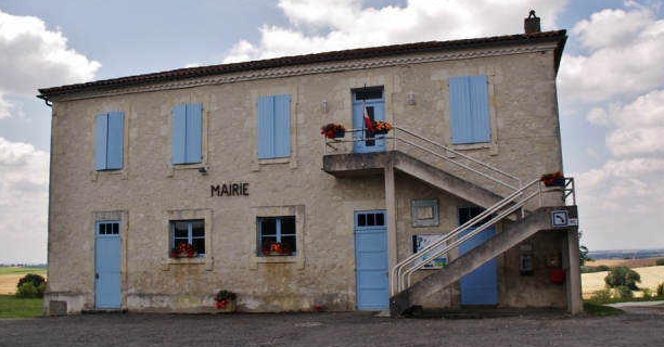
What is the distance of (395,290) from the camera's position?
40.8ft

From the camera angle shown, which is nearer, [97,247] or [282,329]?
[282,329]

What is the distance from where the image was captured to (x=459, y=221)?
44.2ft

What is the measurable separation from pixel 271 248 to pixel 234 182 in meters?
1.74

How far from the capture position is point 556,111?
13.2 meters

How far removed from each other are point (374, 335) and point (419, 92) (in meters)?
6.05

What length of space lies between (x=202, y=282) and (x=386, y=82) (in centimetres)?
602

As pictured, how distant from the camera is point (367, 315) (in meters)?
12.8

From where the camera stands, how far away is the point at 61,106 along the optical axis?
16554mm

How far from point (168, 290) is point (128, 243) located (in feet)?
5.00

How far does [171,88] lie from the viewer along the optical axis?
613 inches

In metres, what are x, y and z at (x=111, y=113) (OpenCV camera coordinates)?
(-5.38, -1.47, 16.00)

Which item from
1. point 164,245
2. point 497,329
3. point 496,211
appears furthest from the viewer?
point 164,245

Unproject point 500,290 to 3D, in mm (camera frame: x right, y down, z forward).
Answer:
(3271, 2262, 13099)

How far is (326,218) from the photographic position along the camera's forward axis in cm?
1413

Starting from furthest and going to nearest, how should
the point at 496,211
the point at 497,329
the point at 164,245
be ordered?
the point at 164,245
the point at 496,211
the point at 497,329

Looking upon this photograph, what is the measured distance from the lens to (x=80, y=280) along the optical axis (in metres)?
15.9

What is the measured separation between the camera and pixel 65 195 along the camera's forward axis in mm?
16292

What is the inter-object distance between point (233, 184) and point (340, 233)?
2.70 metres

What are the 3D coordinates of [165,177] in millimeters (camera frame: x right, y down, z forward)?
(-3885, 89, 15401)

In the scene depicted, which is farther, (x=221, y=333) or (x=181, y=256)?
(x=181, y=256)

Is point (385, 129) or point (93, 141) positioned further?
point (93, 141)

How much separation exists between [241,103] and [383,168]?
3.97m
